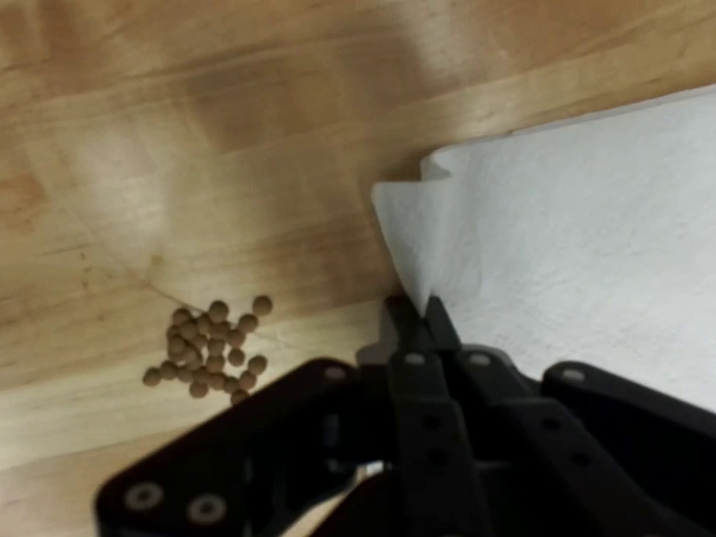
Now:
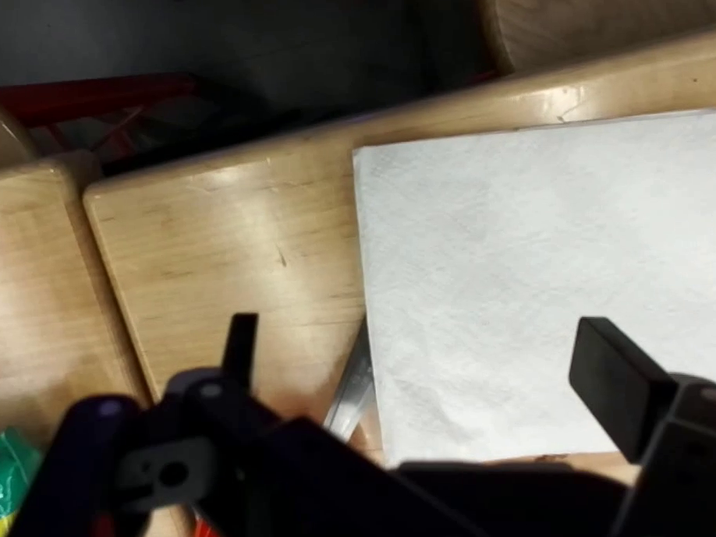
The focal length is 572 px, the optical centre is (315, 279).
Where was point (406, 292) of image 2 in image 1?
out of view
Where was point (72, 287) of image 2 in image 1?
out of view
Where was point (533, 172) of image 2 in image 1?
out of view
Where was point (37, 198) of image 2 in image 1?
out of view
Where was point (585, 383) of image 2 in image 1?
on the gripper
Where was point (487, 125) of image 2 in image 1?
out of view
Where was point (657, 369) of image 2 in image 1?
on the gripper
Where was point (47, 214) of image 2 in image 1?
out of view
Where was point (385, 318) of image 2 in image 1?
out of view
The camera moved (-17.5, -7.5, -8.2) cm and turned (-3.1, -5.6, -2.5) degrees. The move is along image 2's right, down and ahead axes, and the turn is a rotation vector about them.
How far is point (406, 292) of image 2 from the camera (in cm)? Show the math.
In image 1: out of view, so can't triangulate
Depth: about 24.5 cm
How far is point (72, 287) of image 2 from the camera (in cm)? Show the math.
In image 1: out of view, so can't triangulate
Depth: about 26.5 cm
